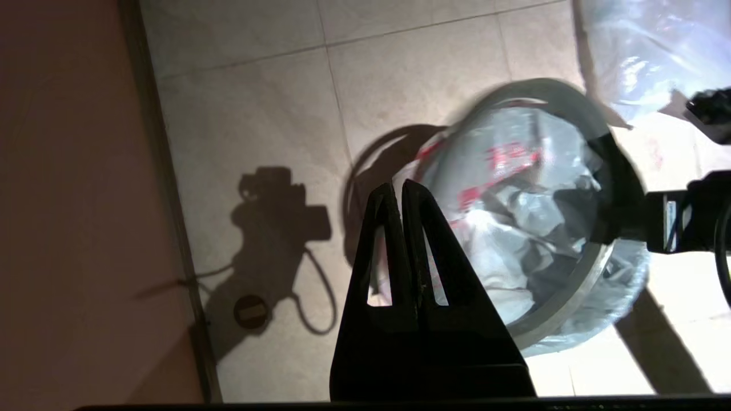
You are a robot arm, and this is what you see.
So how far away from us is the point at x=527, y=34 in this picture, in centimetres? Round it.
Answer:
68 centimetres.
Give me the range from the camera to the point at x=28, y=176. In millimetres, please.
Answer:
362 millimetres.
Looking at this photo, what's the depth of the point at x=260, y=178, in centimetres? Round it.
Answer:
67 centimetres.
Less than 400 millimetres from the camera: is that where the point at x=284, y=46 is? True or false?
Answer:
False.
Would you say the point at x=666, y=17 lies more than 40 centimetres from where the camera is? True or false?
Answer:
True.
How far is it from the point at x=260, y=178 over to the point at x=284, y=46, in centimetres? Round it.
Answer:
24 centimetres.
